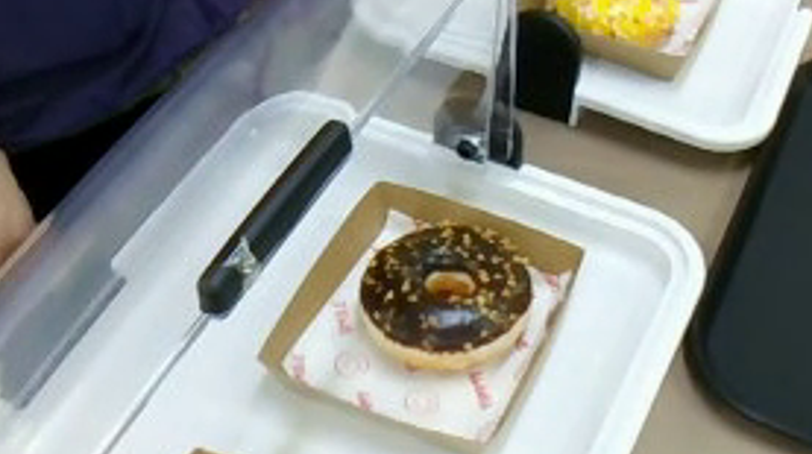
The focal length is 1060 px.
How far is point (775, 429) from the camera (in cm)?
55.6
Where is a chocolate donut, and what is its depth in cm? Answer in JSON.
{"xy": [447, 291], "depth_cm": 57.4}
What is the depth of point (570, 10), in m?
0.73
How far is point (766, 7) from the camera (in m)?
0.78
